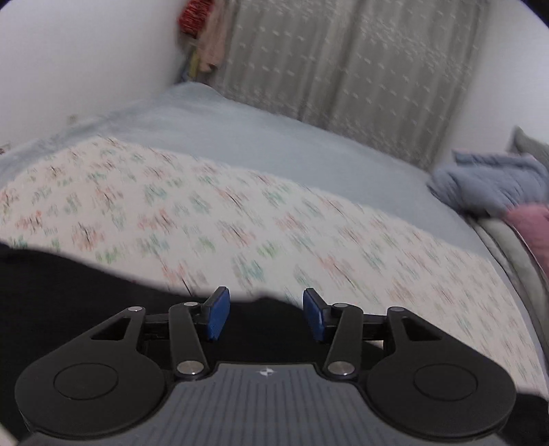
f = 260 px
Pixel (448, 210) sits 0.81 m from the camera.
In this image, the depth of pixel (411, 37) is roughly 1.42 m.
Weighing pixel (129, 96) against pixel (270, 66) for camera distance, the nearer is pixel (129, 96).
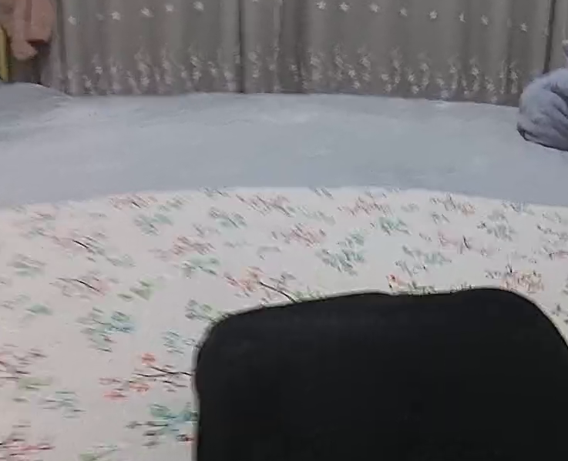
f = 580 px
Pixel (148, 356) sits 0.38 m from the camera.
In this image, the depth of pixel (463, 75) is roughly 2.34 m.
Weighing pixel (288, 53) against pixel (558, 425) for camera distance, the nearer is pixel (558, 425).
